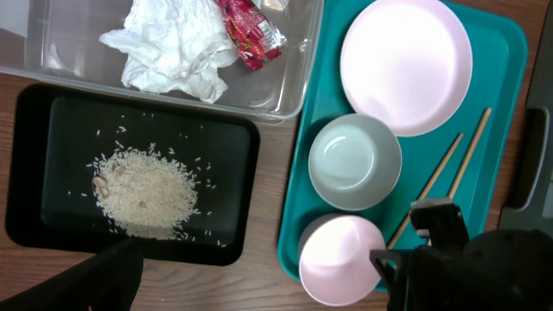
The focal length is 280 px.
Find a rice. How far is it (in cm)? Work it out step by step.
Location: (149, 203)
Edge pixels: (98, 200), (194, 187)
Size in pixels = √((194 - 98)² + (200 - 187)²) = 97 px
True size ≈ 12.3 cm
Distance = focal length × true size / size in pixels = 280 × 12.3 / 97 = 35.5 cm
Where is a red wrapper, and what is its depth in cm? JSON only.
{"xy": [257, 38], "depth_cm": 34.0}
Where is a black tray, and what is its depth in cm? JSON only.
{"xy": [56, 220], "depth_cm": 35.9}
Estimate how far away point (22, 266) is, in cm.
36.1
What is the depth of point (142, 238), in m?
0.37
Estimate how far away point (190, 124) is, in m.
0.37
